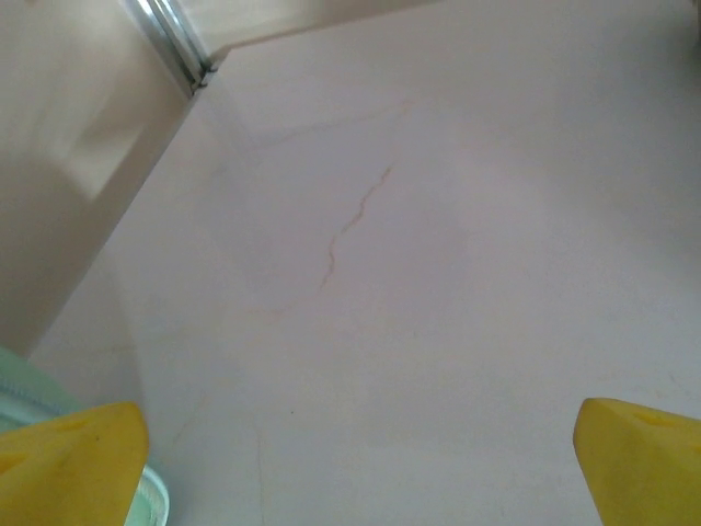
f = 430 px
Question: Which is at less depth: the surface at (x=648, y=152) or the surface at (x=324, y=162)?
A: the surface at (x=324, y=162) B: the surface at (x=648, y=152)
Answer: B: the surface at (x=648, y=152)

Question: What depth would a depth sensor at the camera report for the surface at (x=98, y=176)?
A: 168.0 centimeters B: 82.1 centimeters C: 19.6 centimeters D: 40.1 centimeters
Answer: D: 40.1 centimeters

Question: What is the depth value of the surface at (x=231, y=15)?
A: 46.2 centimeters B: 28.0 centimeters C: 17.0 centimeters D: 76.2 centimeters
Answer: A: 46.2 centimeters

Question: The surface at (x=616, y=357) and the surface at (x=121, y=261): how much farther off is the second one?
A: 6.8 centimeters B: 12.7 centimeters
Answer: B: 12.7 centimeters

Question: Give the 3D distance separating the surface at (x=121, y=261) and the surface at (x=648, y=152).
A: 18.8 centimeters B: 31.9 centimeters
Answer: B: 31.9 centimeters

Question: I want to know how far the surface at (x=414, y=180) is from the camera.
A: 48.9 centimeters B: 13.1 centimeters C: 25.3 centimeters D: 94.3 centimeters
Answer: C: 25.3 centimeters

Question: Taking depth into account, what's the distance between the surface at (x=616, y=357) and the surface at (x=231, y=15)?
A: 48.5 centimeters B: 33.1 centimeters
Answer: A: 48.5 centimeters

